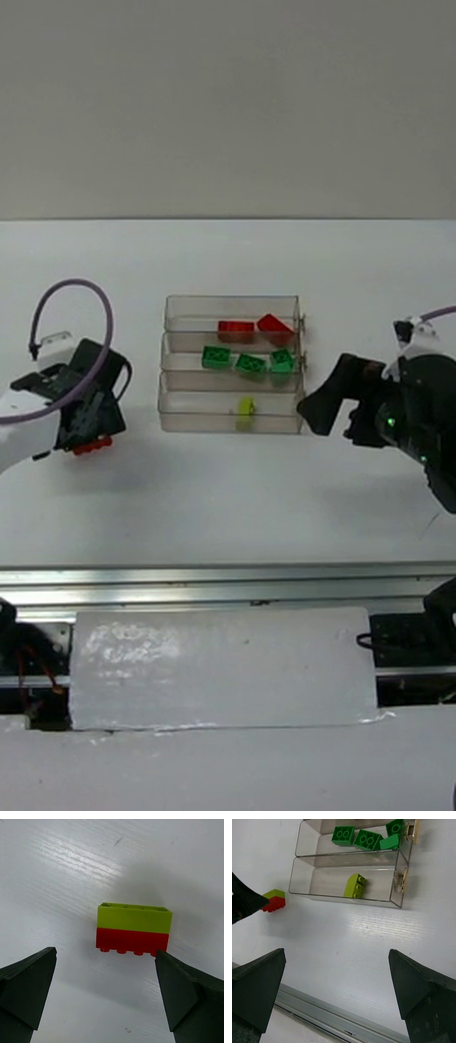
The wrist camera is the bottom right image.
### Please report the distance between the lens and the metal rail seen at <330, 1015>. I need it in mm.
I'd estimate 384 mm.

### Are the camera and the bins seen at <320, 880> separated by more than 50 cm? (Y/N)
N

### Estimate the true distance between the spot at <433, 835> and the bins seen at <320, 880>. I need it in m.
Best guess: 0.239 m.

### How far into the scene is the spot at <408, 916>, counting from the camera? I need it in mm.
It's 314 mm away.

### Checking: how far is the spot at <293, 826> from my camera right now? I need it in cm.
Looks like 48.3 cm.

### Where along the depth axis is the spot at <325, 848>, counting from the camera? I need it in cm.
Around 42.0 cm.

